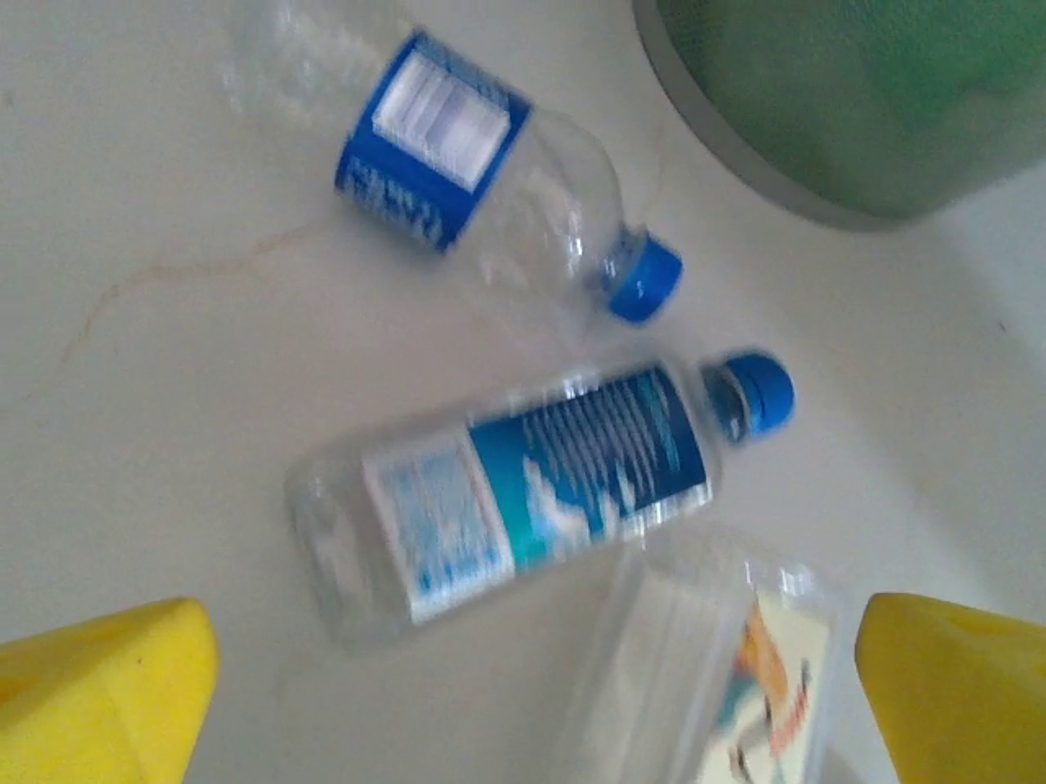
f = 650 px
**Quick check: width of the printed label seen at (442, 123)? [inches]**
1.6 inches

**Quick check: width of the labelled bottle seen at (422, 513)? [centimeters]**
4.8 centimeters

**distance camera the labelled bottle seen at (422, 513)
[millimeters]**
159 millimeters

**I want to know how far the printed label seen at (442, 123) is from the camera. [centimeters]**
18.3 centimeters

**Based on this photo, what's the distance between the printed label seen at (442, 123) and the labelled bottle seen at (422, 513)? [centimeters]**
10.9 centimeters

